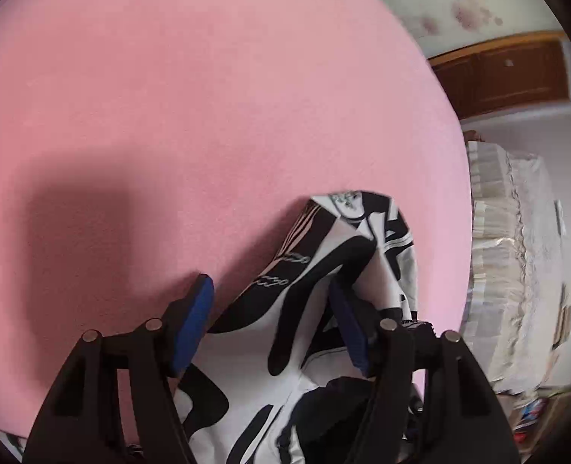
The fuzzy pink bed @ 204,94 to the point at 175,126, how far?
30 mm.
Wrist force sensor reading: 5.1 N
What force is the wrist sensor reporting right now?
The wrist force sensor is reporting 5.1 N.
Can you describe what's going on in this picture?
A dark two-fingered gripper is reaching over a crumpled black and white patterned cloth that lies on a smooth pink surface. Off to the right, beyond the edge of the pink surface, there is some pale, ruffled fabric and a brown object, both a bit blurry.
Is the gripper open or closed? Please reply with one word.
Open
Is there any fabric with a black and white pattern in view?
Yes, there is a crumpled cloth with a black and white pattern.
